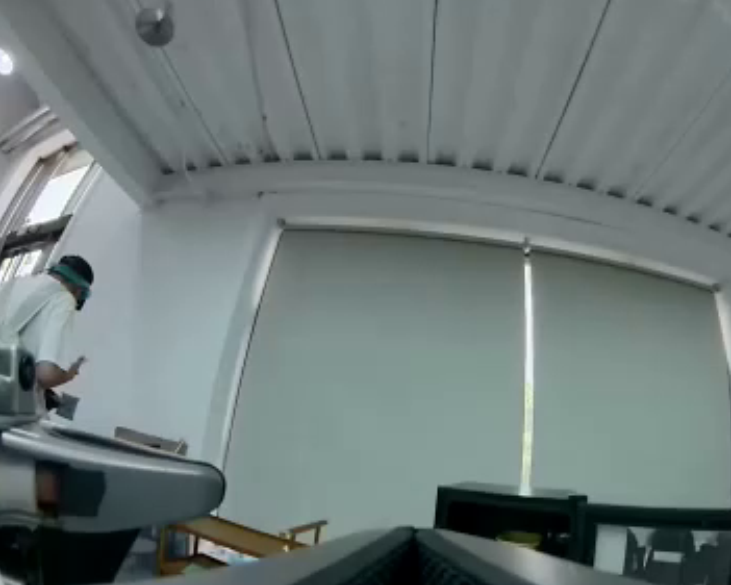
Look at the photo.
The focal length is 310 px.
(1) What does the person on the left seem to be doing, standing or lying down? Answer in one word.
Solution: Standing
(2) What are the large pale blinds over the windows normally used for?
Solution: Blocking out sunlight
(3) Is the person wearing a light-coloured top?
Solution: Yes, it's white.
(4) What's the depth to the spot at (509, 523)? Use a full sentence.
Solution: The z-distance from the camera to the spot at (509, 523) is 66 cm.
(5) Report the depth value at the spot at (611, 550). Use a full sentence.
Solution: From where the picture was taken, the spot at (611, 550) is about 39 cm away.
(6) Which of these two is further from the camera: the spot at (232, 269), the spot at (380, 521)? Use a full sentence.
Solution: Of the spot at (232, 269) and the spot at (380, 521), the one sitting further away is the spot at (232, 269).
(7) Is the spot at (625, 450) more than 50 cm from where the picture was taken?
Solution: Yes.
